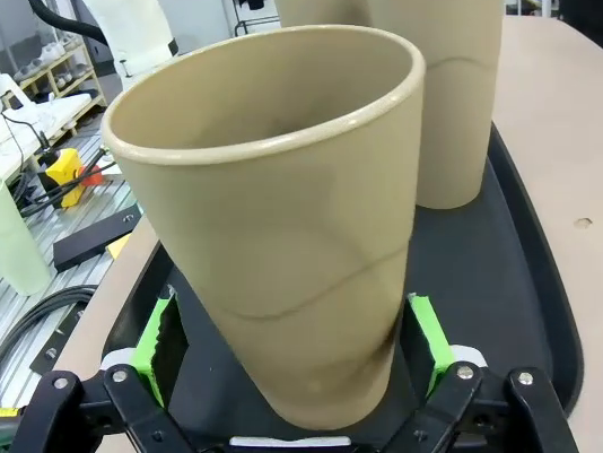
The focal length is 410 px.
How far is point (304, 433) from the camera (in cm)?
17.1
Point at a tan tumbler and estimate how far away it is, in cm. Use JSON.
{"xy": [265, 153], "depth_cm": 7.2}
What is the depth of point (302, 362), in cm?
12.2
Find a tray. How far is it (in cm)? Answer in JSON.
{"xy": [494, 286], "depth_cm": 21.5}
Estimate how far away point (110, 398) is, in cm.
8.5
